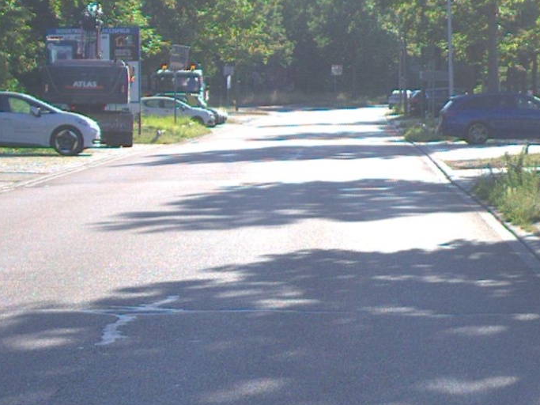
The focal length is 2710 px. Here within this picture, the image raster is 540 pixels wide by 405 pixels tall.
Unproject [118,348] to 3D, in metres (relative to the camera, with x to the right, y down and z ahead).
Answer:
(-0.87, 0.83, 15.61)

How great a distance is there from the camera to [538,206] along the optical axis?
30924 millimetres

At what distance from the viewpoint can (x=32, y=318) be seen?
1739 centimetres

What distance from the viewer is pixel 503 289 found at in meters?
20.3

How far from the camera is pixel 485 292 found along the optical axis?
1999 cm

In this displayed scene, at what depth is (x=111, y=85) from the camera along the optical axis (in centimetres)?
7792

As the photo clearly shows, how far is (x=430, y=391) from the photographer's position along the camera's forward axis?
44.4ft

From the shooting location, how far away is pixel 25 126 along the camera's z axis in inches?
2632

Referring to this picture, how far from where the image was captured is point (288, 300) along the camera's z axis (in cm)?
1899

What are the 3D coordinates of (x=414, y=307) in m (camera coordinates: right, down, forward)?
(0.98, 0.71, 18.45)

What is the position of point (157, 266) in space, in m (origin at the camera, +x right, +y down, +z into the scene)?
(-0.92, 0.52, 22.32)

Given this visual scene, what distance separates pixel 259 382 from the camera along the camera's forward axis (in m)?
13.9
